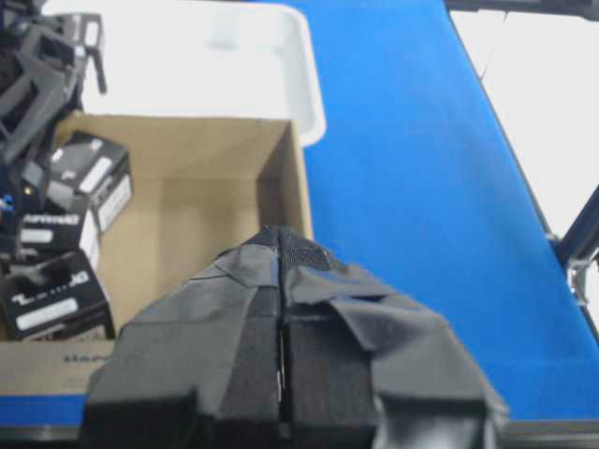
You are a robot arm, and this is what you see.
Q1. The spot at [314, 117] or the spot at [108, 210], which one's closer?
A1. the spot at [108, 210]

Q2. The spot at [418, 284] or the spot at [461, 152], which one's closer?
A2. the spot at [418, 284]

Q3. The spot at [270, 154] or the spot at [317, 71], which one's closer?
A3. the spot at [270, 154]

Q4. Give me the direct distance from the spot at [595, 78] to the spot at [317, 71]. I need it in mm.
A4. 345 mm

Q5. Is the separation between the spot at [595, 78] and the camera under 2000 mm? Answer yes or no.
A5. yes

Q6. Judging from the image, how far is the spot at [314, 117] from the spot at [108, 210] in mm?
A6. 207 mm

Q7. How far would I have to move to get from the spot at [270, 154] to the spot at [418, 284] in a straight line in mm?
A7. 168 mm

